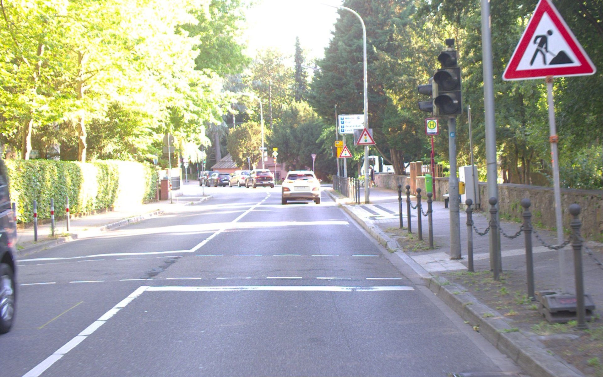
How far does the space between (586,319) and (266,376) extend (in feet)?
9.24

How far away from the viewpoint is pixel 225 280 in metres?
15.4

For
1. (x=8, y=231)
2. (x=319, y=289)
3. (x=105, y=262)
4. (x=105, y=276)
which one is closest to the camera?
(x=8, y=231)

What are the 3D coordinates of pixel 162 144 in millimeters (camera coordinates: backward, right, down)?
(-67799, -8648, -2486)

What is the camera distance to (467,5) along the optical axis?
25184 millimetres

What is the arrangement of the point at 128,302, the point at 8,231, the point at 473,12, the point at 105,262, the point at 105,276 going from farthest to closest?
the point at 473,12 > the point at 105,262 > the point at 105,276 > the point at 128,302 > the point at 8,231

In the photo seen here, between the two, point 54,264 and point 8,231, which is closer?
point 8,231

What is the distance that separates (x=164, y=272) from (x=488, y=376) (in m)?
9.00

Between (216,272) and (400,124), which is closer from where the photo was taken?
(216,272)

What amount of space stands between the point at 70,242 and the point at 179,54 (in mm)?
17384

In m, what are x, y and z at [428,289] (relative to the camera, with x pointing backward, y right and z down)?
(-14.37, 1.72, 1.40)

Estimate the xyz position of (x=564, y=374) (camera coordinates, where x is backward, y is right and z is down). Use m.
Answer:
(-7.72, 1.90, 1.35)

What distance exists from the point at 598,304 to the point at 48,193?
915 inches

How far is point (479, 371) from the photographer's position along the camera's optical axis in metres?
8.46

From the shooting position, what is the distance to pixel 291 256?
64.8ft

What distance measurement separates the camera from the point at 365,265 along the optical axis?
59.1 feet

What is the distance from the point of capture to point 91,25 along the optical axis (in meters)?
37.8

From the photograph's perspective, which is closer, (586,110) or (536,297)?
(536,297)

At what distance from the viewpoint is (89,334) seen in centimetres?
1022

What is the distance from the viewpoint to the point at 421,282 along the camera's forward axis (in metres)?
15.1

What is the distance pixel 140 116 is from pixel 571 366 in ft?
160

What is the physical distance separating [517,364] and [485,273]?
6900mm

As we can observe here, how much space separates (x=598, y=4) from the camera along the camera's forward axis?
78.2 ft
